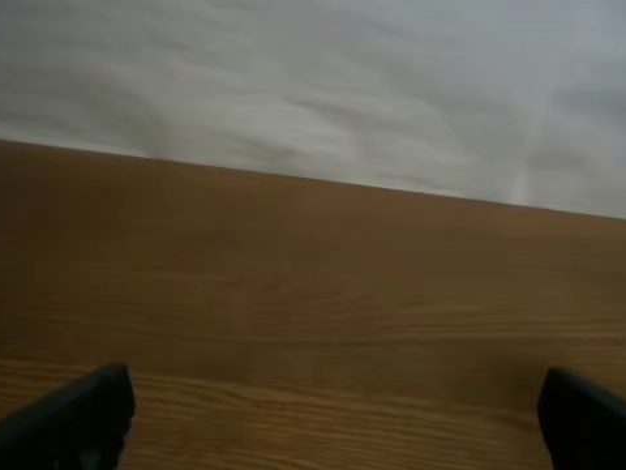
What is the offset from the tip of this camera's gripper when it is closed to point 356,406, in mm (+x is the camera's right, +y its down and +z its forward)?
(27, 86, 202)

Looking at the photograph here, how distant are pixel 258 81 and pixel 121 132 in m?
0.220

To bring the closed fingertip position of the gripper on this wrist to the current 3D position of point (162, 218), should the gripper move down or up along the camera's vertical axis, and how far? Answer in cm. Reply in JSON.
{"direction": "up", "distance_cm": 5.5}

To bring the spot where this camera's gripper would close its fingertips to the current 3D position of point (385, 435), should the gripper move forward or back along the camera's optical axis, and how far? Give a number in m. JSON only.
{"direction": "forward", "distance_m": 0.184}

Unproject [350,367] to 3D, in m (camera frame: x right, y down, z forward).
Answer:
(0.030, 0.104, 0.330)

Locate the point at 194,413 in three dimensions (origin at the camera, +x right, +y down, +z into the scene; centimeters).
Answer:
(-7.8, 11.9, 28.5)

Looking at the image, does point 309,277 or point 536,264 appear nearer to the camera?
point 309,277

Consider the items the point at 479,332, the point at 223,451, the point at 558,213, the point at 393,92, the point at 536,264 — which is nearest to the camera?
the point at 223,451

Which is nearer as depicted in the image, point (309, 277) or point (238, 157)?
point (309, 277)

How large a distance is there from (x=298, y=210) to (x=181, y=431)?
0.324 meters

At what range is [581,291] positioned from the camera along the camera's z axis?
1.465 ft

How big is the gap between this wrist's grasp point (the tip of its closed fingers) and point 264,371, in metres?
0.237

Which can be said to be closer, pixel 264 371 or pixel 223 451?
pixel 223 451

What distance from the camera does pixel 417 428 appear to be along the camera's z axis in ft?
0.939

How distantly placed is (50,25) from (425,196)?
1.837ft

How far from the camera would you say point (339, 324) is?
37.1 centimetres

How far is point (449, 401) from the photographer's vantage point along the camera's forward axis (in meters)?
0.308

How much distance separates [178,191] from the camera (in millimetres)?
566

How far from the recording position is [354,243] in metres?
0.492

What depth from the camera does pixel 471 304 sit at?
1.348 ft

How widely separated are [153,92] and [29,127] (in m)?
0.202

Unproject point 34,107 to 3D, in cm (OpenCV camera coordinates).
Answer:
(-39.9, -18.3, 62.1)

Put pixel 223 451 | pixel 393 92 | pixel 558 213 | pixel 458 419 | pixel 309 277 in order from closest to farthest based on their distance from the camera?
pixel 223 451, pixel 458 419, pixel 309 277, pixel 393 92, pixel 558 213

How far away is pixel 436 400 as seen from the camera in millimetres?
308

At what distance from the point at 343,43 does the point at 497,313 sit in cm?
38.4

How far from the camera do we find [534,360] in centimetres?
35.1
